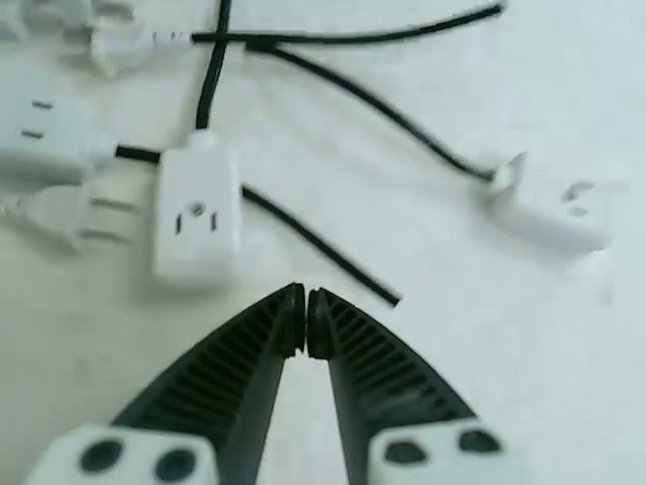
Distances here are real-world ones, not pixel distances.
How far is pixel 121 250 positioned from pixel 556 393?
0.183m

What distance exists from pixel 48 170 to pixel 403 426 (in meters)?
0.170

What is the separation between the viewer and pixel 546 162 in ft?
0.723

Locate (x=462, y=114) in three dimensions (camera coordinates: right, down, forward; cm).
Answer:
(6.3, -6.2, 22.0)

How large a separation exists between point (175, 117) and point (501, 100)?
6.09 inches

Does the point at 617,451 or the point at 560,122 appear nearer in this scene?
the point at 617,451

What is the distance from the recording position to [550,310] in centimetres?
19.9

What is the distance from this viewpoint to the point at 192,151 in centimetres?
18.7

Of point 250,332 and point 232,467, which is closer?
point 232,467

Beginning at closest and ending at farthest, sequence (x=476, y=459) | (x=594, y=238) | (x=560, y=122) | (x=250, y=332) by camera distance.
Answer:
1. (x=476, y=459)
2. (x=250, y=332)
3. (x=594, y=238)
4. (x=560, y=122)

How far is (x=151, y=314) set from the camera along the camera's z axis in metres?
0.170

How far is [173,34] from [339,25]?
7.8cm

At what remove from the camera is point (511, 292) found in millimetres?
198

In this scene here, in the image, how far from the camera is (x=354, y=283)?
0.611 ft

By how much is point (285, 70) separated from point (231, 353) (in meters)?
0.150

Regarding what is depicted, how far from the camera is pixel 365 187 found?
200mm

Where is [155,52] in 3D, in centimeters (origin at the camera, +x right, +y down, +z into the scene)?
(-7.8, -8.5, 20.3)

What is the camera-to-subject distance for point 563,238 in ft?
0.641

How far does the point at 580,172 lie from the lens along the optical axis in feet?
0.728

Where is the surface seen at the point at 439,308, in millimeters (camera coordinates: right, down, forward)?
(45, 27, 190)

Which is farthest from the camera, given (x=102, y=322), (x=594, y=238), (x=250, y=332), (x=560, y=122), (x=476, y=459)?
(x=560, y=122)

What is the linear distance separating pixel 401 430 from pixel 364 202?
128mm
